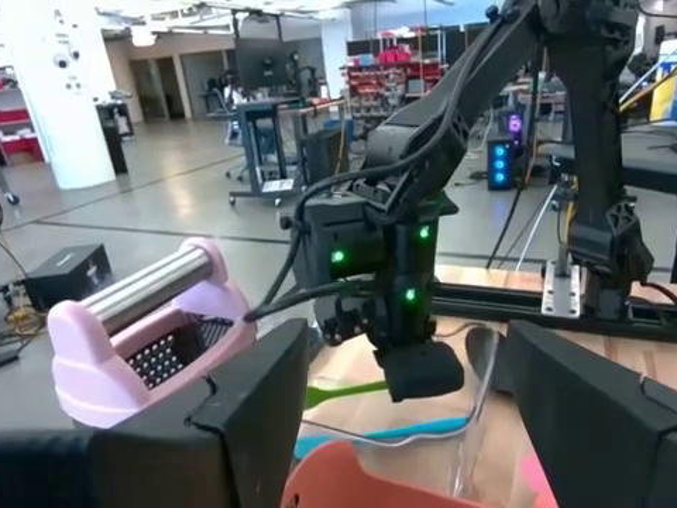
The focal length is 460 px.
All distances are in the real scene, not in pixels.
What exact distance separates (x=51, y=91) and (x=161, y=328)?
563.8cm

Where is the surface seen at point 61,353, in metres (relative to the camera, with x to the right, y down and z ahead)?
(-0.146, 0.053, 0.249)

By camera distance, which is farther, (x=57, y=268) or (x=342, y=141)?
(x=342, y=141)

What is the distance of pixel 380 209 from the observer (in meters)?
0.37

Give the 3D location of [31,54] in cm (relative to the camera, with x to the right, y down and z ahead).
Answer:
(-304.2, -198.5, 472.2)

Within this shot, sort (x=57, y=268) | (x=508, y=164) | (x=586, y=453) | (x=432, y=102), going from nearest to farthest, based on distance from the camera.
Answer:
(x=586, y=453)
(x=432, y=102)
(x=57, y=268)
(x=508, y=164)

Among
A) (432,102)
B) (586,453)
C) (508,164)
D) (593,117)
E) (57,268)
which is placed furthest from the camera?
(508,164)

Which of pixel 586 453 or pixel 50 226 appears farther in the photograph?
pixel 50 226

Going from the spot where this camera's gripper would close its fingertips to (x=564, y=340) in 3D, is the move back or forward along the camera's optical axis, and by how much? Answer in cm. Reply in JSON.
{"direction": "back", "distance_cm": 2.0}

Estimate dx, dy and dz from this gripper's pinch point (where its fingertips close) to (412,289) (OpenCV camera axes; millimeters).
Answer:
(48, 11, 286)

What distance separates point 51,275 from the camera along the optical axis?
9.036 ft

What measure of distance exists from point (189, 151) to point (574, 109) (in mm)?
6156

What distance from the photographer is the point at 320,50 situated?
5.31 metres

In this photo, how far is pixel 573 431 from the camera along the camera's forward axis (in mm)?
75

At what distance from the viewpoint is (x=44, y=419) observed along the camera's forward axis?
6.317 ft

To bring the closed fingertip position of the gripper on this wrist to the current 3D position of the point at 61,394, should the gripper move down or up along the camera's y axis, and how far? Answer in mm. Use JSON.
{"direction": "down", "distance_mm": 59}

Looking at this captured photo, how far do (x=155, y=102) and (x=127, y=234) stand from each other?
9.194ft

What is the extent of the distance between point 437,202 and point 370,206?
2.52 inches

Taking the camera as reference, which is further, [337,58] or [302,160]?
[337,58]

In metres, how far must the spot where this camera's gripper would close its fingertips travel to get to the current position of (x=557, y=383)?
0.04

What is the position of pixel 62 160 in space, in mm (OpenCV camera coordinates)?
(-2981, -1017, 5125)

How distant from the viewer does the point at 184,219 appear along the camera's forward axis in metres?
4.18

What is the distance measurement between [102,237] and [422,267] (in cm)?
407.5

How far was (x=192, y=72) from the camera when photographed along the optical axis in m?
5.88

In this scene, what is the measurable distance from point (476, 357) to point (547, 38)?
36.2 centimetres

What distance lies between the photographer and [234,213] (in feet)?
13.89

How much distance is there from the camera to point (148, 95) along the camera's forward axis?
19.641 feet
